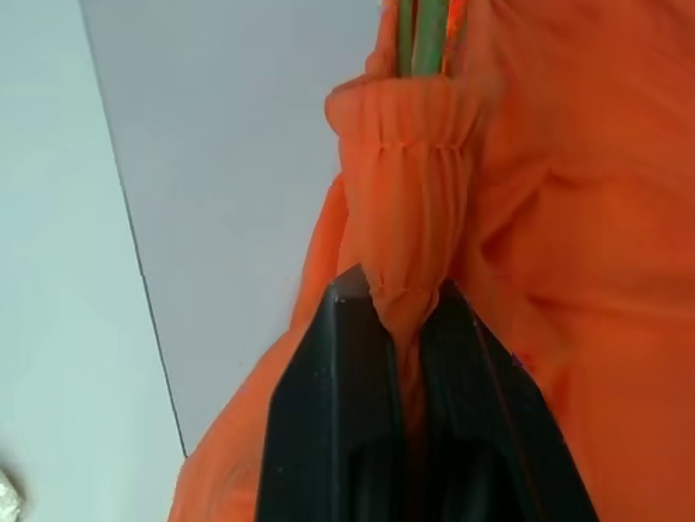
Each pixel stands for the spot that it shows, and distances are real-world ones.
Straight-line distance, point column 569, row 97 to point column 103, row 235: 291 mm.
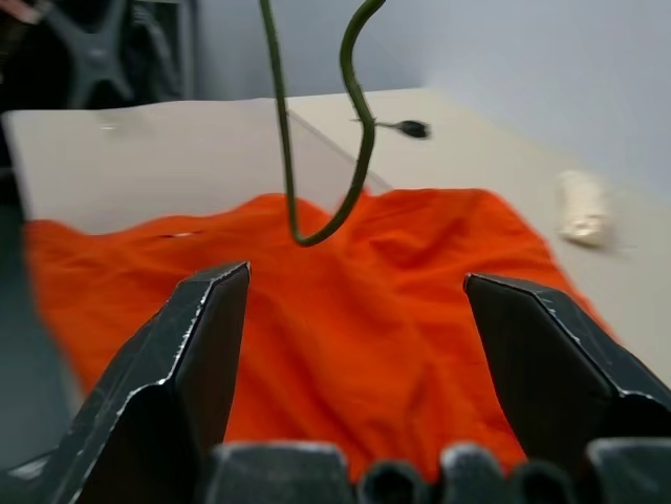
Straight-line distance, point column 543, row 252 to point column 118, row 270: 382 mm.
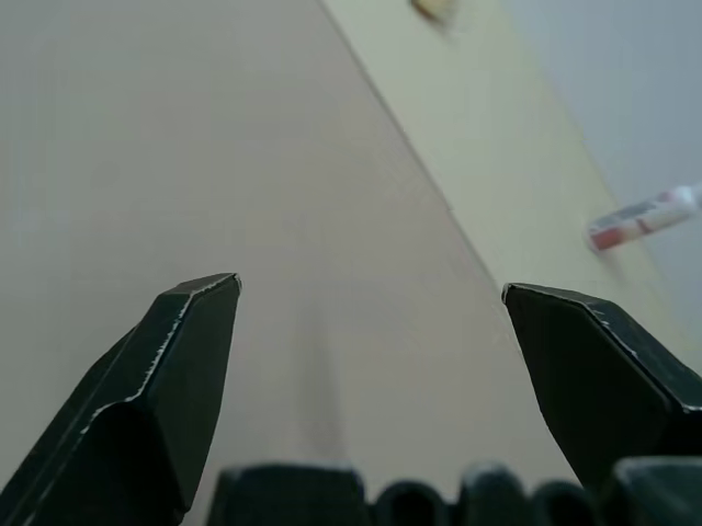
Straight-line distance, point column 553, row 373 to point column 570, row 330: 11 mm.
